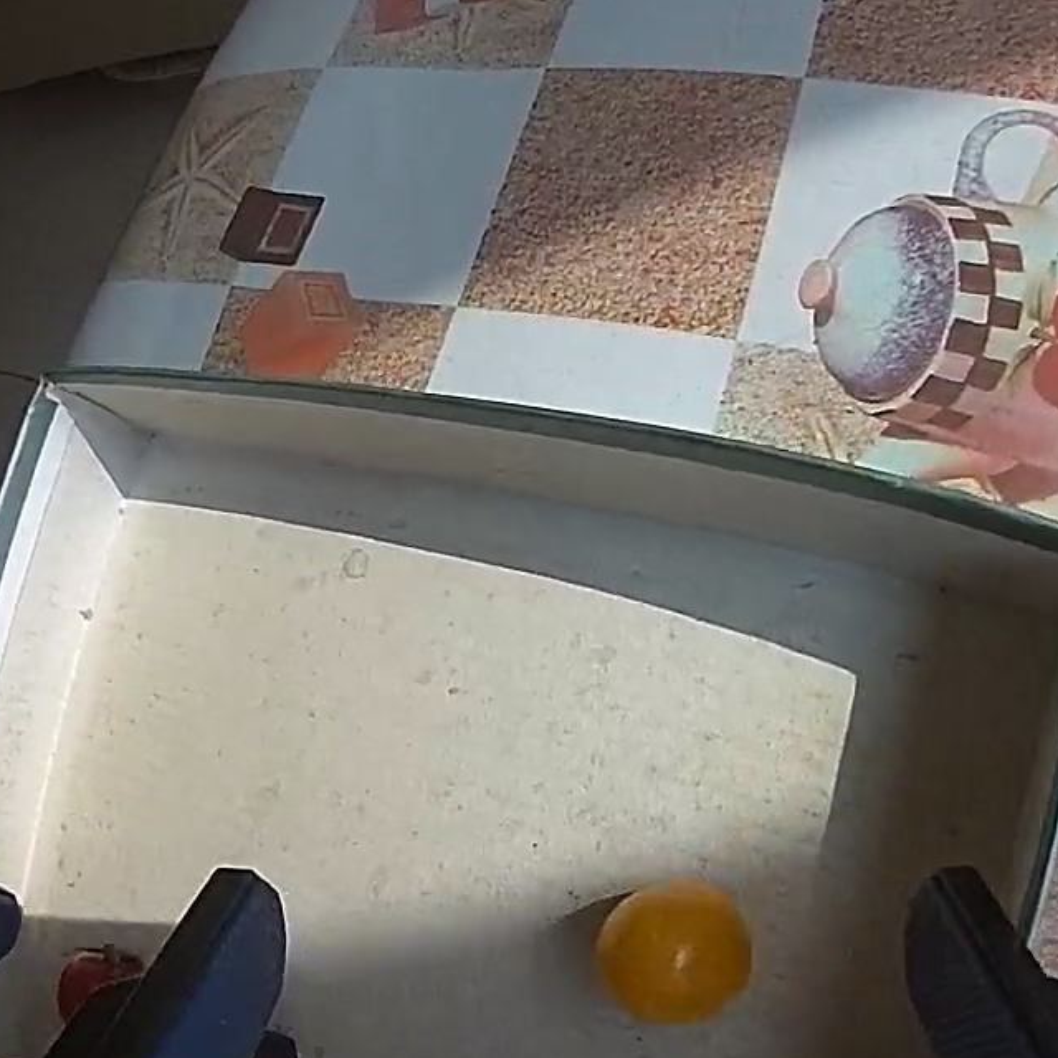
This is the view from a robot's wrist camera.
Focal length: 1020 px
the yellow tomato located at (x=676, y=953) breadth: 0.024 m
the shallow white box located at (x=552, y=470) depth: 0.172 m
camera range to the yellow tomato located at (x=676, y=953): 0.143 m
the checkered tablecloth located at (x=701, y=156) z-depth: 0.196 m
